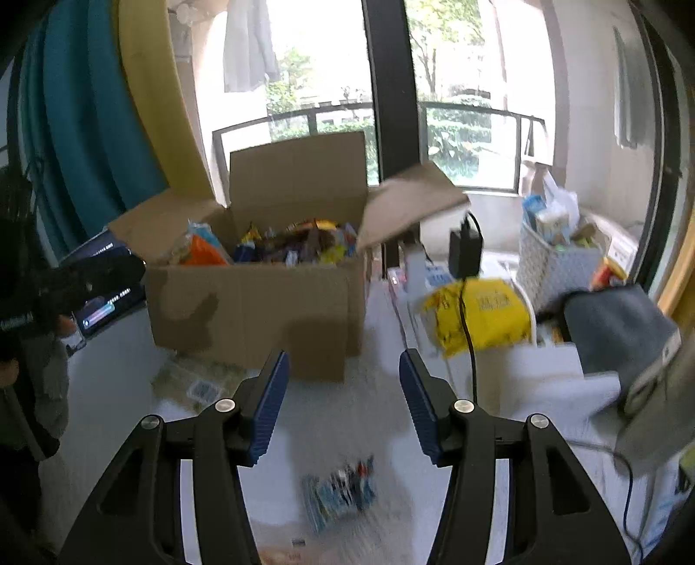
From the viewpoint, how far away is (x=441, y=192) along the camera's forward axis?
0.248m

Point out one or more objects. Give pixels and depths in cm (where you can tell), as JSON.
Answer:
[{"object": "white basket", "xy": [552, 265], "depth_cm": 25.0}, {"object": "small blue packet", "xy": [339, 491], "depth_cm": 15.3}, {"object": "open cardboard box", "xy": [256, 304], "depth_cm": 24.9}, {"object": "grey cloth", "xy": [617, 330]}, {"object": "barcode", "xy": [204, 392], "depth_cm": 25.0}, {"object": "yellow bag", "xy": [478, 313], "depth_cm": 24.4}]

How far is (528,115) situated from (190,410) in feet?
7.877

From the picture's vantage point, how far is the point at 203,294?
0.260 meters

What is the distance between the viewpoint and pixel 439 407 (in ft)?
0.250

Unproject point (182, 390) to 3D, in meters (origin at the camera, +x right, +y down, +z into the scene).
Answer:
(-0.185, 0.121, 0.250)

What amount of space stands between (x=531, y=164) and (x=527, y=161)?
0.060m

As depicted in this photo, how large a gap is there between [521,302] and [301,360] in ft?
0.860

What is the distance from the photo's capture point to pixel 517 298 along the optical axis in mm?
270

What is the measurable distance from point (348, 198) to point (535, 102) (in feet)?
6.742

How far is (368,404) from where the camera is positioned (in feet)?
0.824

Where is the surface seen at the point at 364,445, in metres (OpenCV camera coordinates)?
(0.019, 0.148, 0.214)

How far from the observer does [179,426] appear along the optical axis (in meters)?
0.067

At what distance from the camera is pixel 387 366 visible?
0.290 meters

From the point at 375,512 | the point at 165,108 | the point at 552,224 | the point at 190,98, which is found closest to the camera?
the point at 375,512

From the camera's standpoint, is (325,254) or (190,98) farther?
(190,98)

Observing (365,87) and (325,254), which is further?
(365,87)

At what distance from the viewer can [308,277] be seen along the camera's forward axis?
23.7 centimetres
